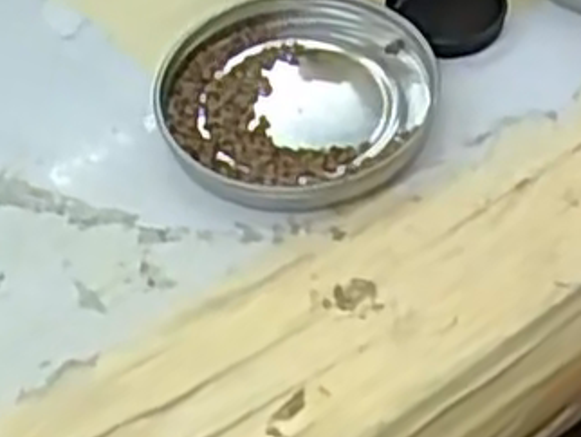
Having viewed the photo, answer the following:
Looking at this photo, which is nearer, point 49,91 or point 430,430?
point 430,430

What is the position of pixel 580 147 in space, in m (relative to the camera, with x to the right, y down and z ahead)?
(0.080, -0.020, 0.336)

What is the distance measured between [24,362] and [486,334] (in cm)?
11.3

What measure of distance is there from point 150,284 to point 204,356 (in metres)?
0.029

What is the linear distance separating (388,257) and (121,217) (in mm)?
74

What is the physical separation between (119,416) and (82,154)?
0.299 ft

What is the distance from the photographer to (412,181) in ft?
1.089

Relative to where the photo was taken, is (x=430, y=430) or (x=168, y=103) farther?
(x=168, y=103)

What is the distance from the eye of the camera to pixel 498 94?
35.1cm

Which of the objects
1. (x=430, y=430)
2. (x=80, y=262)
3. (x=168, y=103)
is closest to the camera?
(x=430, y=430)

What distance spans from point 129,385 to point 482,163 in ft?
0.372

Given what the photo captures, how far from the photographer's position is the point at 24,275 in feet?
1.057

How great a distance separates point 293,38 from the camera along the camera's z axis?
368 millimetres

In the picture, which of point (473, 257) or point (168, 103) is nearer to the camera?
point (473, 257)

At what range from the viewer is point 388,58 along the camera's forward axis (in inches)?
14.36

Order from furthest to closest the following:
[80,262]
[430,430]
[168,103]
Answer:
1. [168,103]
2. [80,262]
3. [430,430]

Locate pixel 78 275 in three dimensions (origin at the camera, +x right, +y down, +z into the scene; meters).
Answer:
(-0.055, 0.015, 0.321)

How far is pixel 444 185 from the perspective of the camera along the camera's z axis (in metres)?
0.330

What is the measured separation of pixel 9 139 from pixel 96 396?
0.093 metres

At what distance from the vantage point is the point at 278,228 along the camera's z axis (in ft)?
1.067

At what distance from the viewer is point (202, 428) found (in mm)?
283

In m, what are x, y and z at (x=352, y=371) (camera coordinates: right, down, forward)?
(0.015, 0.036, 0.295)

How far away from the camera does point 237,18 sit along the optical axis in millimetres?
371
